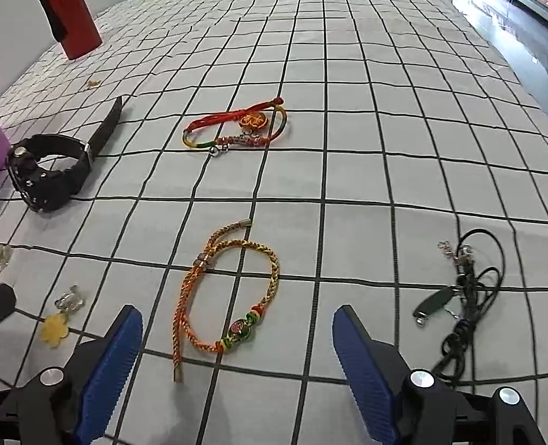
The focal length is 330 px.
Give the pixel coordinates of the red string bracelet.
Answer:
(239,127)

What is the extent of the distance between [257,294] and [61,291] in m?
0.118

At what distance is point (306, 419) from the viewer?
114mm

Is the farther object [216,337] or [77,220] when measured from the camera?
[77,220]

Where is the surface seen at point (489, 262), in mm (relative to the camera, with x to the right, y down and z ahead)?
(116, 19, 146)

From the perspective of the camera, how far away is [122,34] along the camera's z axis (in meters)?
0.479

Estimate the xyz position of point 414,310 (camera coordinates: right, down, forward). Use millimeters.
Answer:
(65, 39, 135)

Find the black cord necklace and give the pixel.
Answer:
[465,292]

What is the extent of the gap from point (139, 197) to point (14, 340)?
0.126 meters

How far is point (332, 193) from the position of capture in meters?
0.185

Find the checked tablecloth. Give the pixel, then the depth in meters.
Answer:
(395, 111), 0.229 meters

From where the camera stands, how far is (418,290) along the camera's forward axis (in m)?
0.143

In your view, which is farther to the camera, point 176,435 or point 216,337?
point 216,337

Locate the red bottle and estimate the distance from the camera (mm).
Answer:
[69, 14], 394 mm

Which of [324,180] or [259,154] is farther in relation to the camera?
[259,154]

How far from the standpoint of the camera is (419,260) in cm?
15.2

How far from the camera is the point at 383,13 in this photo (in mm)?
383

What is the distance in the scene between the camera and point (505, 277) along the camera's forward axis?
13.9 cm

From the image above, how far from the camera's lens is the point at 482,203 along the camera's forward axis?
0.556 ft

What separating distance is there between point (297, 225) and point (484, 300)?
105 millimetres

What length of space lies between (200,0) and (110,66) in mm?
293

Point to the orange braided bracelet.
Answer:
[229, 292]
